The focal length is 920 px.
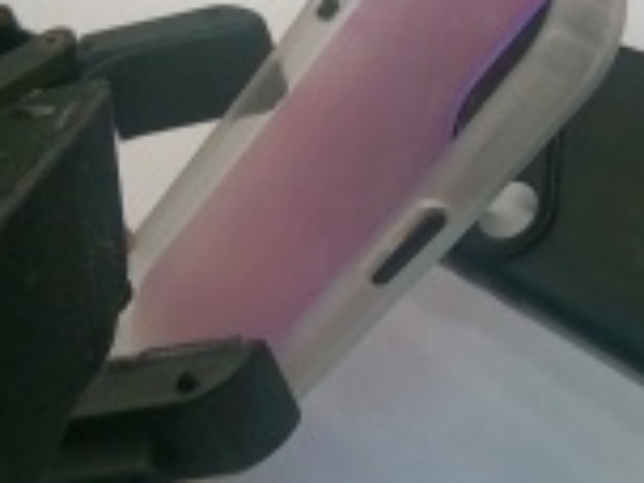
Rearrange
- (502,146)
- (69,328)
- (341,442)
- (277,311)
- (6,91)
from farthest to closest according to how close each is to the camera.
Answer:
1. (341,442)
2. (6,91)
3. (277,311)
4. (502,146)
5. (69,328)

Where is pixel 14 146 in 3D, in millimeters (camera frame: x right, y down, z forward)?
(-28, -9, 87)

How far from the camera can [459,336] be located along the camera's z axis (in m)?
0.249

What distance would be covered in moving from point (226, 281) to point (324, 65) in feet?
0.155

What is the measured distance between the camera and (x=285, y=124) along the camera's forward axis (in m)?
0.186

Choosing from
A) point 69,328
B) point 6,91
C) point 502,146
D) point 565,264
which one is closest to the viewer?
point 69,328

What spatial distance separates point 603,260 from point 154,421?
0.432 feet

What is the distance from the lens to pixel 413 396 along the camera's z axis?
0.817 feet

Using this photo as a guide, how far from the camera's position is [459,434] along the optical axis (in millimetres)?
236

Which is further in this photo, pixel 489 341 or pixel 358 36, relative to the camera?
pixel 489 341

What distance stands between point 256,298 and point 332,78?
4.3 cm

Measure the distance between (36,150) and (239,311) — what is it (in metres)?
0.092

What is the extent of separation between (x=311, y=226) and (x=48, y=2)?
368 mm

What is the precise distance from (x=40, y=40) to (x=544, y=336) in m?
0.140

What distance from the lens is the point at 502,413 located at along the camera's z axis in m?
0.232

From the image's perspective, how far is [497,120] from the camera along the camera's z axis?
0.360 feet

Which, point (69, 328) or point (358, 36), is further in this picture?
point (358, 36)

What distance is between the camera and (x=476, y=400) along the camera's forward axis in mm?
238

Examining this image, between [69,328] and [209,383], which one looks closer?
[69,328]

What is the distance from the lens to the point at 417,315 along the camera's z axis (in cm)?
26.0

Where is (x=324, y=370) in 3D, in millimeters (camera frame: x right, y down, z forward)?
(1, 19, 140)

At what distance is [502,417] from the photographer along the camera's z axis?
0.231 m

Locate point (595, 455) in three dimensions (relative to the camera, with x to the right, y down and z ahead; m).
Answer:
(0.063, 0.049, 0.214)
